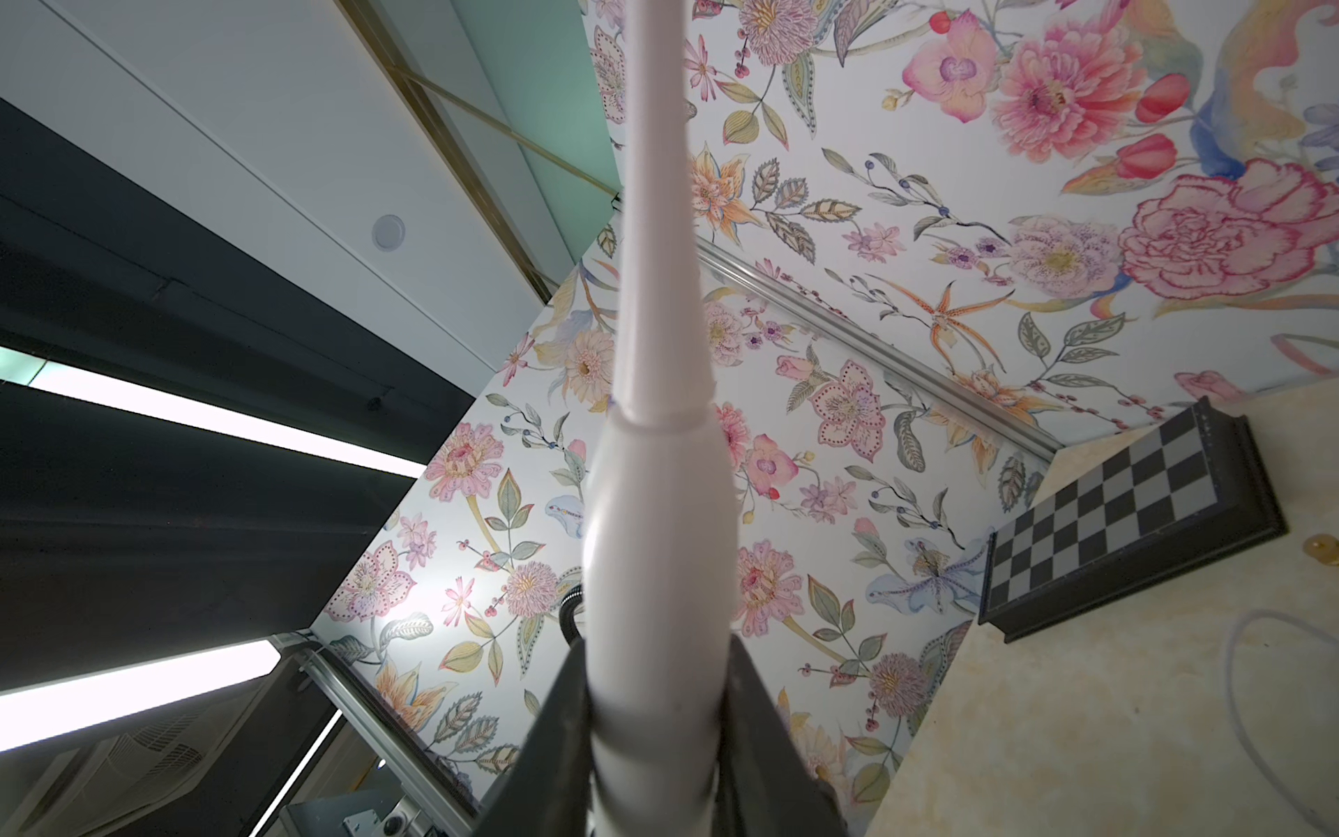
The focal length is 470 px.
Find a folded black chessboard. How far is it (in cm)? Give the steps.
Position in the image: (1130, 514)
Endpoints: (1092, 468), (1140, 590)
Apparent span = sqrt((1140 - 1092)^2 + (590 - 468)^2) = 131 px
Physical span ≈ 14.5 cm
Depth = focal length * physical span / apparent span = 470 * 14.5 / 131 = 52.0 cm
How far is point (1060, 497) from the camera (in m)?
0.615
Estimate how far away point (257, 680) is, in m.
0.768
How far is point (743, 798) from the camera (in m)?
0.066
